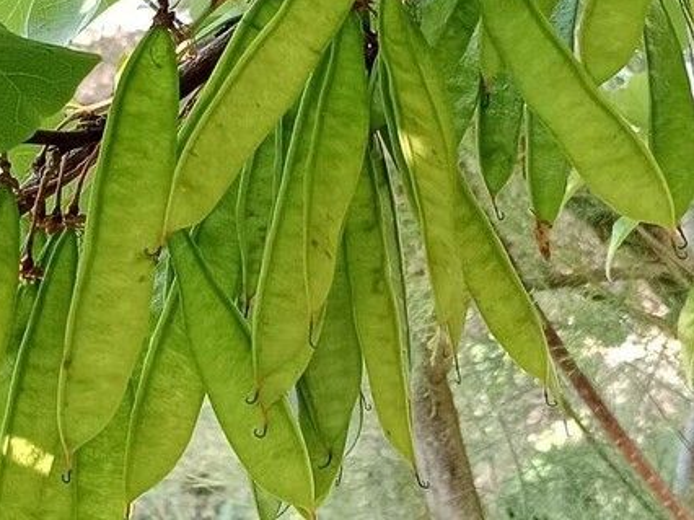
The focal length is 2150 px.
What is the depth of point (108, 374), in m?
0.455
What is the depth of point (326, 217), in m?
0.445
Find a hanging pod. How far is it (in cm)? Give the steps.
Location: (121, 242)
Endpoints: (79, 447), (160, 30)
Apparent span = √((160 − 79)² + (447 − 30)²) = 425 px
Actual span ≈ 9.0 cm
Distance = focal length × actual span ÷ apparent span = 2150 × 9.0 ÷ 425 = 45.5 cm
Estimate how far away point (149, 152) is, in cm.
45.8
